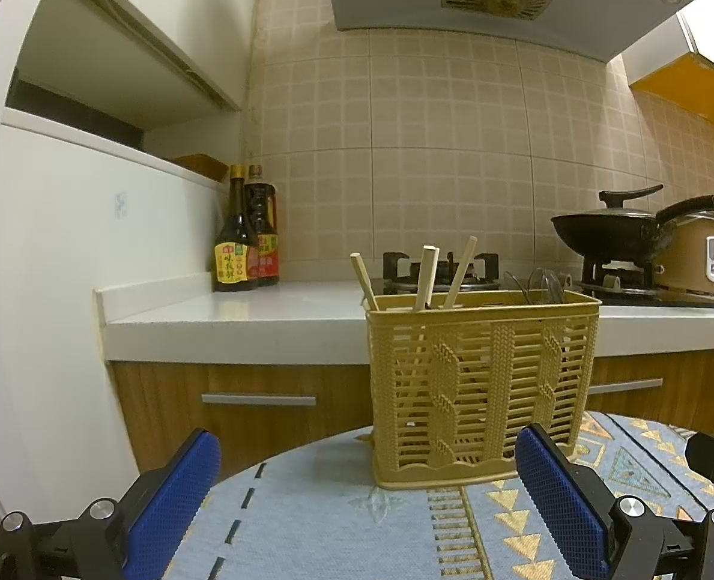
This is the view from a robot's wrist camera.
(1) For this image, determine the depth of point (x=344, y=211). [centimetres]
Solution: 95.5
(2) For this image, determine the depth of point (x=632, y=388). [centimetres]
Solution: 37.9
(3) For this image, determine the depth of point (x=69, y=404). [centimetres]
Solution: 32.3
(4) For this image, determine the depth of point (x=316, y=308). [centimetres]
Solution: 45.7
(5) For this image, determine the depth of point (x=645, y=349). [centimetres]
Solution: 36.5
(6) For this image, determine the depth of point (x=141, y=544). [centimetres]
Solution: 5.5
